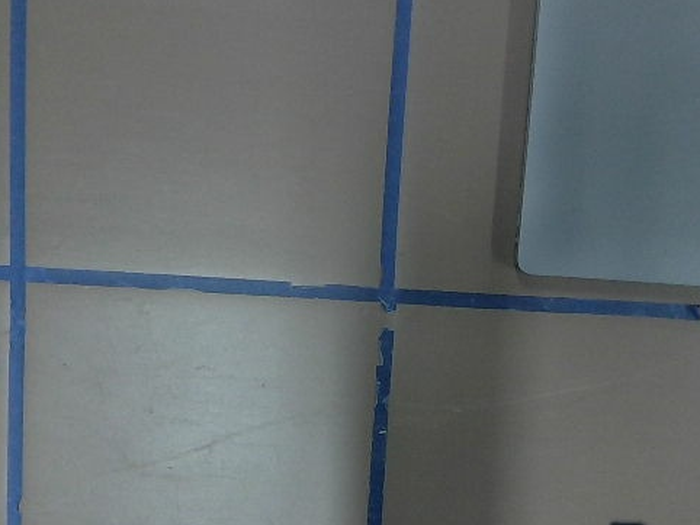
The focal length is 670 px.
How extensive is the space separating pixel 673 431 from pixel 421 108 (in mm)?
271

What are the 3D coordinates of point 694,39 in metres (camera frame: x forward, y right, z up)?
(0.425, 0.213, 0.137)

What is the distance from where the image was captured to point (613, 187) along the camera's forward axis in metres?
0.43

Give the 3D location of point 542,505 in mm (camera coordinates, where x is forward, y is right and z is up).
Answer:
(447, 130, -164)

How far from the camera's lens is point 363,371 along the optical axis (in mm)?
441

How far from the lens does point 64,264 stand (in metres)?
0.44

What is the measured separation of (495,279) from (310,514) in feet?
0.66

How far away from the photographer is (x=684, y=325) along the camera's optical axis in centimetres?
44.0

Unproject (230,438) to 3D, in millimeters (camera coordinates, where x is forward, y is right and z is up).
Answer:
(443, -80, -118)

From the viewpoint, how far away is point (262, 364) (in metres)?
0.44

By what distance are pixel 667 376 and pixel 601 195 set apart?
129mm

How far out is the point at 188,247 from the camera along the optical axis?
0.44 meters

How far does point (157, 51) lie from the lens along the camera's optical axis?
0.43 m

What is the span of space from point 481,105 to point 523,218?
76 millimetres

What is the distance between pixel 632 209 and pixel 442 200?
120 millimetres

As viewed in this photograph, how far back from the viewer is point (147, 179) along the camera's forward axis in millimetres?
433

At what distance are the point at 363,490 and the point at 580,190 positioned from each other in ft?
0.79

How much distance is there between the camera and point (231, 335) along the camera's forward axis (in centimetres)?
43.9
